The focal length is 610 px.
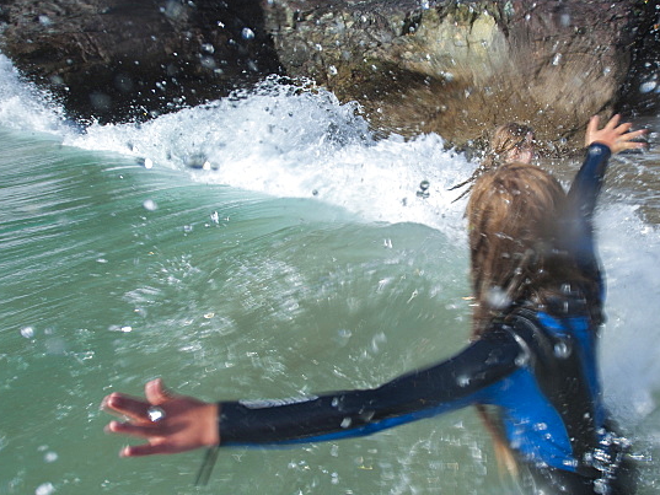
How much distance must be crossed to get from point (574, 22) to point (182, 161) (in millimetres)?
4156

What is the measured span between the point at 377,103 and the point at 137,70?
8.45 feet

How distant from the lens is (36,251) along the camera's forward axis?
3.84 m

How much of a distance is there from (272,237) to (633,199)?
2.63 meters

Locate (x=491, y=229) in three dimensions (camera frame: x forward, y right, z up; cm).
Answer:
(147, 40, 5)

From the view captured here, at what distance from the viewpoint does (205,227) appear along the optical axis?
4368 mm

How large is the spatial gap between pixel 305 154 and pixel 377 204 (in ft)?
5.30

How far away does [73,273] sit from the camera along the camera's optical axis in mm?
3483

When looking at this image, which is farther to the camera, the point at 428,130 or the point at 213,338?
the point at 428,130

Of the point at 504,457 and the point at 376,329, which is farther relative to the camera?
the point at 376,329

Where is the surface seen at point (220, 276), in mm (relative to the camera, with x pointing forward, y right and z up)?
(3438, -575, -165)

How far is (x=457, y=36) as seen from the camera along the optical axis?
238 inches

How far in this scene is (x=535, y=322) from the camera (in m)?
1.36

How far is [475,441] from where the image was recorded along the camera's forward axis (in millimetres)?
2040

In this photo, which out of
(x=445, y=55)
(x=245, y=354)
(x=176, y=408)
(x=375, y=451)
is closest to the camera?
(x=176, y=408)

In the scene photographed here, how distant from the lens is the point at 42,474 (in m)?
2.01

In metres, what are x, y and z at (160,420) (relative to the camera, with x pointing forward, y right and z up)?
(1.18, -0.31, -0.32)

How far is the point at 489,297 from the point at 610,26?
5.51 metres

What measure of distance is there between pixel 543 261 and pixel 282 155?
4921 millimetres

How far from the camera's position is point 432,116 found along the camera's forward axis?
638 cm

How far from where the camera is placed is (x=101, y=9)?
22.1 feet

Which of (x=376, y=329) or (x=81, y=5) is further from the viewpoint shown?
(x=81, y=5)

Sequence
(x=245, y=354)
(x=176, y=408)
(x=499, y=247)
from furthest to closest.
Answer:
1. (x=245, y=354)
2. (x=499, y=247)
3. (x=176, y=408)
